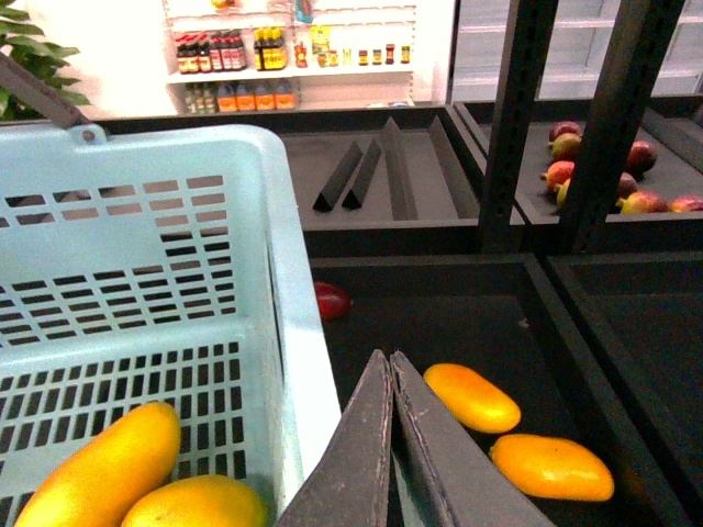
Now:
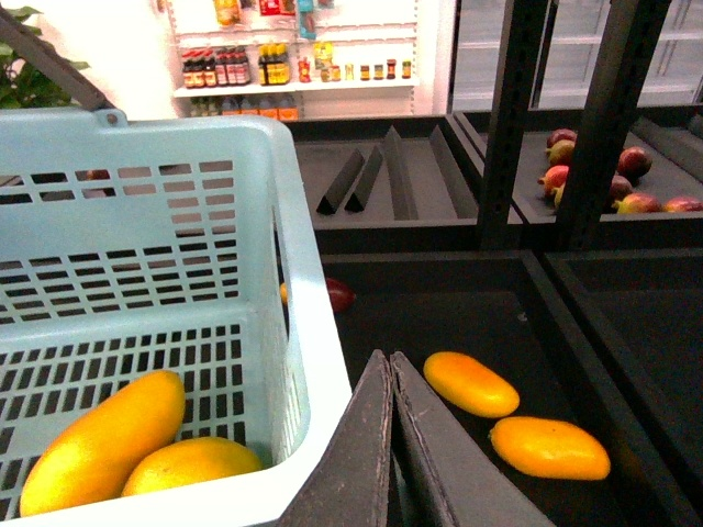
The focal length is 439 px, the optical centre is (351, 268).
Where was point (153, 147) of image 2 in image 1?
[135, 165]
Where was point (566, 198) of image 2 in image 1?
[570, 199]
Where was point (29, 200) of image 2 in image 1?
[6, 224]
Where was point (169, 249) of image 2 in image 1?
[160, 268]
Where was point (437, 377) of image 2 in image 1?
[437, 389]
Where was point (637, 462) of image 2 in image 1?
[642, 485]
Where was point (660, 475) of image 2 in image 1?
[666, 500]
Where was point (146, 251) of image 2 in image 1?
[135, 272]
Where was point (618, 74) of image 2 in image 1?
[629, 73]
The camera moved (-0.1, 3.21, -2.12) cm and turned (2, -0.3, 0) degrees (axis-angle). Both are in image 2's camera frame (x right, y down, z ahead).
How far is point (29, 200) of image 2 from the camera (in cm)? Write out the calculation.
Match in image 1: (6, 224)
Lens distortion: small
Corrected for the turn = (6, 224) rotated by (-2, 0.3, 0) degrees = (11, 240)
Shift in y = 240 - 200 = 40 px
Pixels from centre = 240 - 268 = -28 px
Depth = (focal length * move down - pixels from centre * move ahead) / shift = (439 * 3.21 - (-28) * (-2.12)) / 40 = (1409.19 - 59.36) / 40 = 1349.83 / 40 = 33.7 cm
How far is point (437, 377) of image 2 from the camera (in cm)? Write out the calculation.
Match in image 1: (437, 389)
Lens distortion: small
Corrected for the turn = (437, 389) rotated by (-2, 0.3, 0) degrees = (440, 406)
Shift in y = 406 - 377 = 29 px
Pixels from centre = 406 - 268 = 138 px
Depth = (focal length * move down - pixels from centre * move ahead) / shift = (439 * 3.21 - 138 * (-2.12)) / 29 = (1409.19 - (-292.56)) / 29 = 1701.75 / 29 = 58.7 cm
